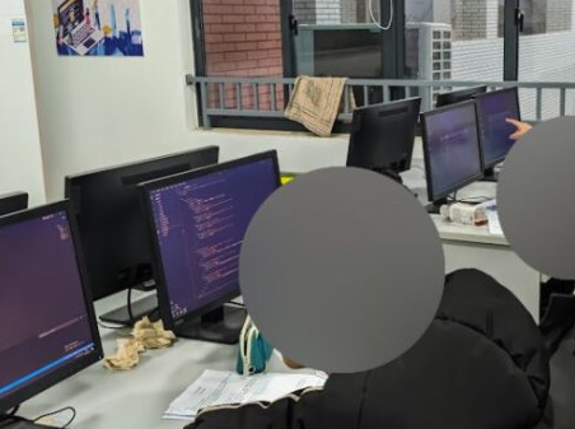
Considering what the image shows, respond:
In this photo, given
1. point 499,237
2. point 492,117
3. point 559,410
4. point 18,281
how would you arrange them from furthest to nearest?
point 492,117 → point 499,237 → point 18,281 → point 559,410

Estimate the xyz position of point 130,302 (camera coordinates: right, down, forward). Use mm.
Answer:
(-416, 235, 2179)

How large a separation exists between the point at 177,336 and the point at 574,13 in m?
2.80

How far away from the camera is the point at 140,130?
16.1 ft

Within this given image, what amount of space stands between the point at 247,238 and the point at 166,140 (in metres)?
4.38

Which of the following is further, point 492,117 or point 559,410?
point 492,117

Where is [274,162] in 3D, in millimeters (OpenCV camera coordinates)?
(-32, -136, 2052)

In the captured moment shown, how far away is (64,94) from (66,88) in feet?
0.16

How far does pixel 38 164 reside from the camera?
481cm

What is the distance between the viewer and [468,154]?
3306mm

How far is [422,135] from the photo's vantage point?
299 cm

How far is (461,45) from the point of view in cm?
411

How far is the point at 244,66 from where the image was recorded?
4828 mm

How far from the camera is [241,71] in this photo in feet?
15.9

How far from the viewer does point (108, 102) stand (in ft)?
16.3

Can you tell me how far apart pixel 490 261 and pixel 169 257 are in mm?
1573

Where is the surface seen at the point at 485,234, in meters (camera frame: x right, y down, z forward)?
(0.75, 0.08, 2.92)

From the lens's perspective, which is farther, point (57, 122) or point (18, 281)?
point (57, 122)

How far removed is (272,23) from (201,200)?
3.07 metres

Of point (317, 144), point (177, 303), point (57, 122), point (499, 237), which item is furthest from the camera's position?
point (57, 122)

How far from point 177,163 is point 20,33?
9.28 feet

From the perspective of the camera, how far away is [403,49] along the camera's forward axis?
4.25m

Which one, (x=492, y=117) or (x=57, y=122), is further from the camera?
(x=57, y=122)
